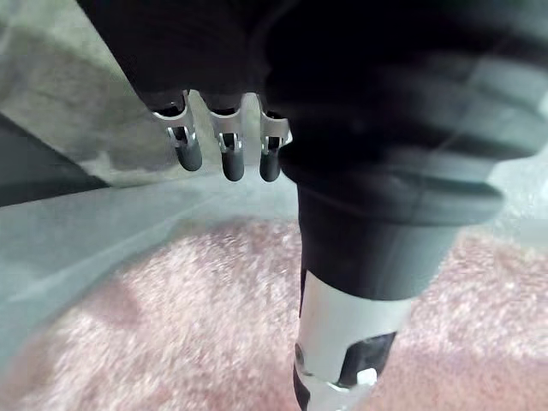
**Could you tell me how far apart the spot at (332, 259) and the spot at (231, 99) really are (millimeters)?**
Close to 98 millimeters.

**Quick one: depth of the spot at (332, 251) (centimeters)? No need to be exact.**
Somewhere near 6 centimeters.

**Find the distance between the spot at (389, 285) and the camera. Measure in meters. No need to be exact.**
0.06 meters from the camera.

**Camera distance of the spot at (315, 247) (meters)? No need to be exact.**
It's 0.07 meters away.

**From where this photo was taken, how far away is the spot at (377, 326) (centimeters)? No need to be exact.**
Roughly 7 centimeters.

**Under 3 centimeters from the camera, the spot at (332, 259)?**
no

